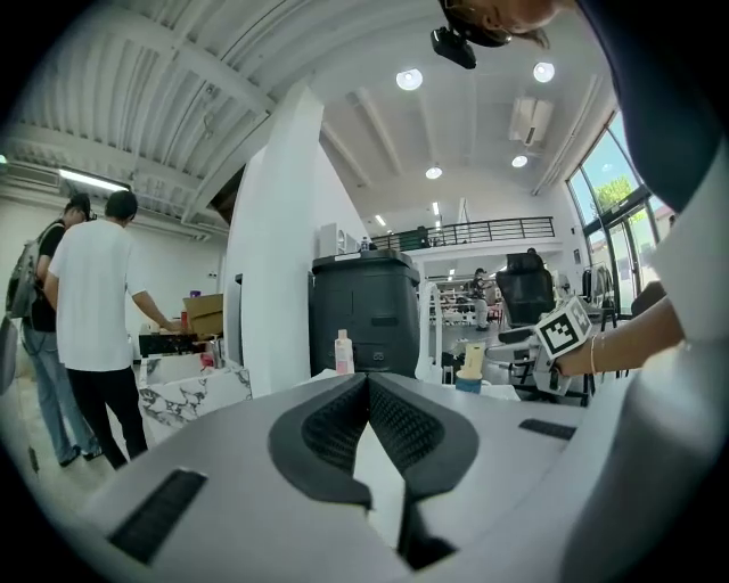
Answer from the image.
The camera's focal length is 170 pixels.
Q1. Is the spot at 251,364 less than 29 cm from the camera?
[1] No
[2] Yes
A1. 1

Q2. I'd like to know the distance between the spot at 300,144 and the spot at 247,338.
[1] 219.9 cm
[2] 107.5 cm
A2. 2

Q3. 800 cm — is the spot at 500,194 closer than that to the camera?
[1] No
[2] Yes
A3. 2

